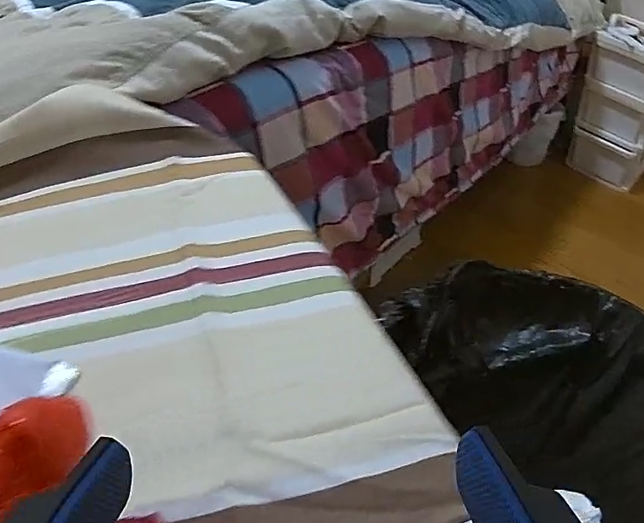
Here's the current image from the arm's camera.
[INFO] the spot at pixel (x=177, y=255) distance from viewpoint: 25.5cm.
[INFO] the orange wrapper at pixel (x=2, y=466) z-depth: 11.9cm.
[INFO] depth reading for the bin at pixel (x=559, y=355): 36.0cm.
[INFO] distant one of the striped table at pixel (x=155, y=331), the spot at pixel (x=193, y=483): The striped table at pixel (x=155, y=331).
